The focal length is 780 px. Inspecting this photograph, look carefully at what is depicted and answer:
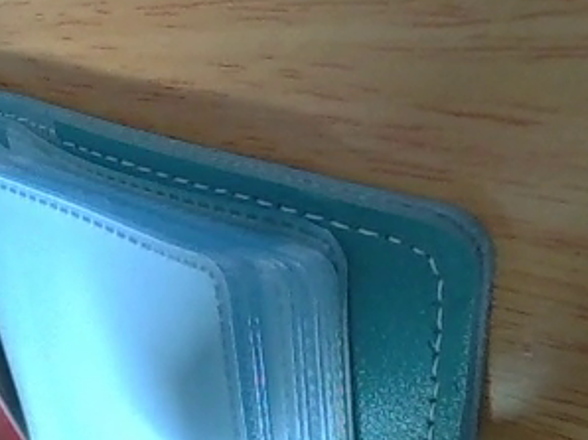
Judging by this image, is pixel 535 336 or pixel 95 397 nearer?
pixel 535 336

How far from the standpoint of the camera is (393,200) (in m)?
0.07

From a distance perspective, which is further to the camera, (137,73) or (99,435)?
(99,435)

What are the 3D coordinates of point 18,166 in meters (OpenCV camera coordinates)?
(-0.037, -0.007, 0.102)

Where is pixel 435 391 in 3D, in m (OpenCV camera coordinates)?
(0.014, 0.017, 0.077)

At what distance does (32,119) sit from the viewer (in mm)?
106

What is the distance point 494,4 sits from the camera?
60mm

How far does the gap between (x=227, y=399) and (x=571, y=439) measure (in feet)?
0.11

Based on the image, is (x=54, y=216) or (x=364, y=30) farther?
(x=54, y=216)

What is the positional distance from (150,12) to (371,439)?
52mm

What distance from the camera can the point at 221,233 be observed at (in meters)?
0.08

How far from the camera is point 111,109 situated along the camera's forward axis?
9.7cm

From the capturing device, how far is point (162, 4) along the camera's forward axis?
0.08 m

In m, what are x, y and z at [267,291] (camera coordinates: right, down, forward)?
(-0.003, 0.007, 0.076)

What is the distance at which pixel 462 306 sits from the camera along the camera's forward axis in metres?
0.07

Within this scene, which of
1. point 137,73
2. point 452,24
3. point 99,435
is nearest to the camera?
point 452,24

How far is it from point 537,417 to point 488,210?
0.069 feet

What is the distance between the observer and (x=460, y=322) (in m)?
0.07

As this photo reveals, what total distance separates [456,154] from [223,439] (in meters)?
0.04

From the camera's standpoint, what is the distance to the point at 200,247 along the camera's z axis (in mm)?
78

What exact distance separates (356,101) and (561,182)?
1.9cm

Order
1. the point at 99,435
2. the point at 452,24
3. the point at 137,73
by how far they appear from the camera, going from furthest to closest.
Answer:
the point at 99,435, the point at 137,73, the point at 452,24
